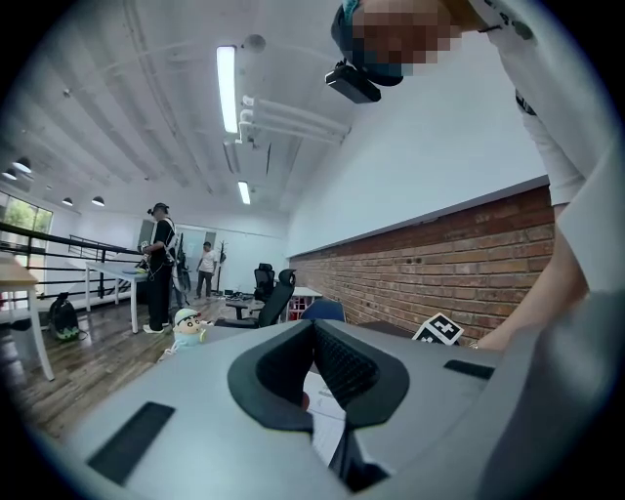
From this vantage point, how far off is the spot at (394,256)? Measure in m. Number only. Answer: 1.012
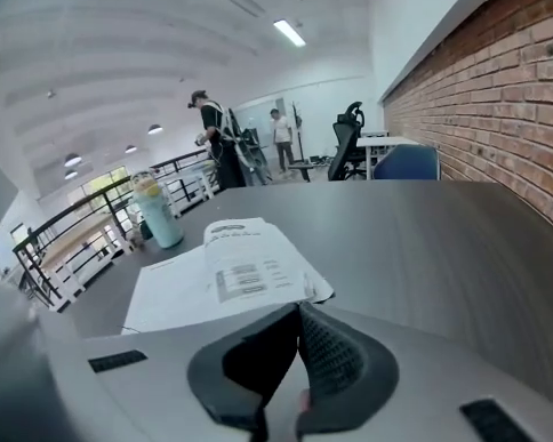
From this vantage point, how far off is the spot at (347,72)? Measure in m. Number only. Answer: 3.220
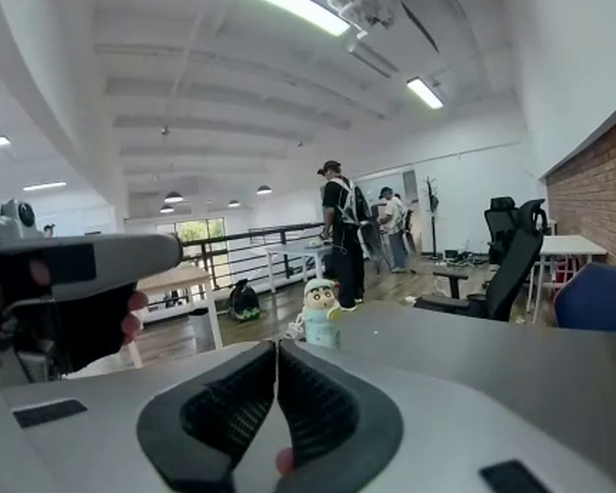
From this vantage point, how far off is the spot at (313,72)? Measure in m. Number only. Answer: 2.851
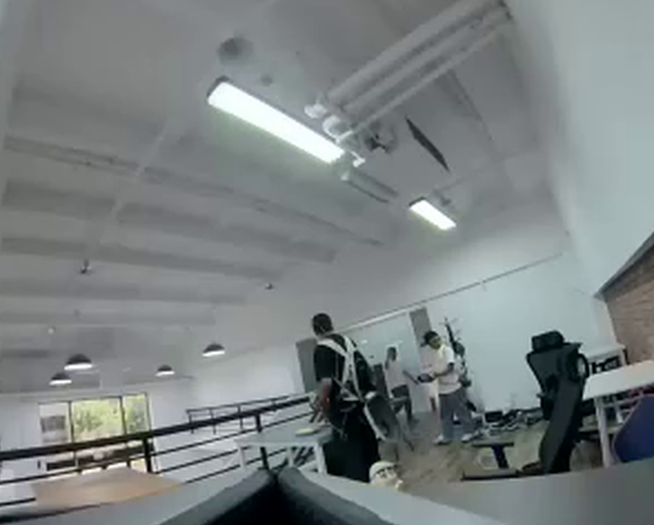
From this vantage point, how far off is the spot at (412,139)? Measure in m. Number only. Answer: 2.669
